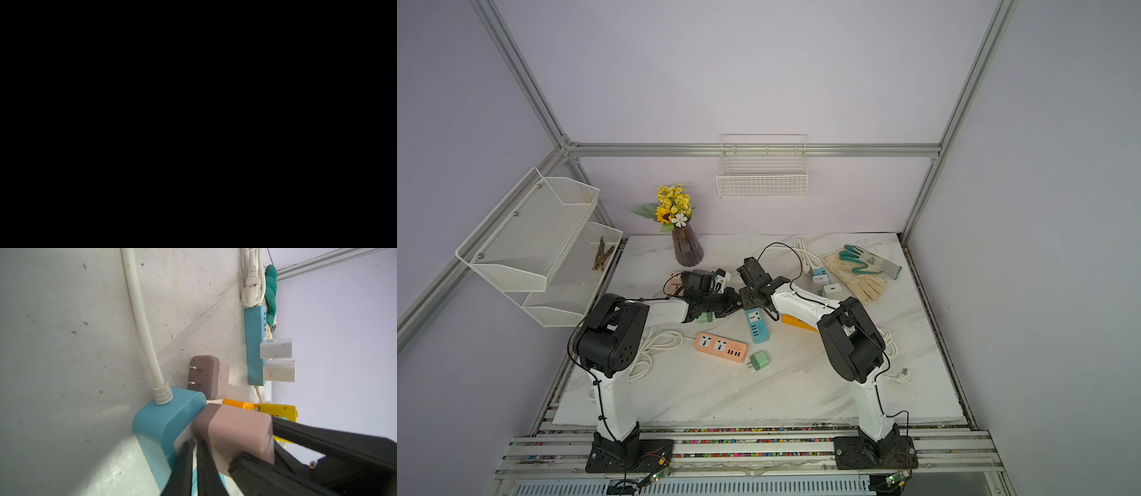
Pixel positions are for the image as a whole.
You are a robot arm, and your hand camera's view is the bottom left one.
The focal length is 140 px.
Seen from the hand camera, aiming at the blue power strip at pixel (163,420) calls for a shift up.
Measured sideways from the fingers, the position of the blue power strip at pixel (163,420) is 2.0 cm left.
